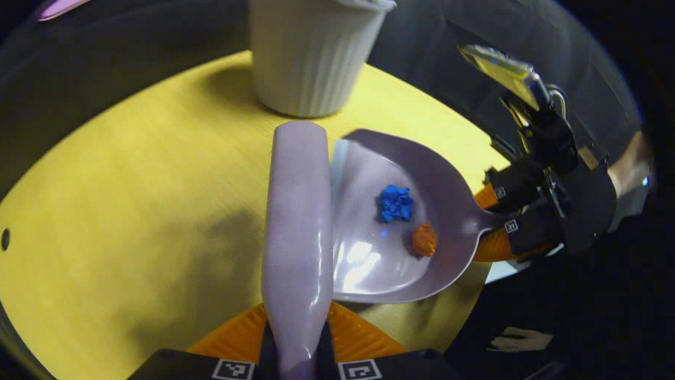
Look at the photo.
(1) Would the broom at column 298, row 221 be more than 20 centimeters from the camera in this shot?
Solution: No.
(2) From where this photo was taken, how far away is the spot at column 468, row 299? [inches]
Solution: 10.1 inches.
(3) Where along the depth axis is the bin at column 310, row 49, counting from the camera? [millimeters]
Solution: 243 millimeters.
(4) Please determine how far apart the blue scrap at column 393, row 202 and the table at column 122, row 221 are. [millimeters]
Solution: 345 millimeters.
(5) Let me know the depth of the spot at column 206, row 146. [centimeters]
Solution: 28.9 centimeters.
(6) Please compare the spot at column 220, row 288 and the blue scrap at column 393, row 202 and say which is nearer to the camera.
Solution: The spot at column 220, row 288.
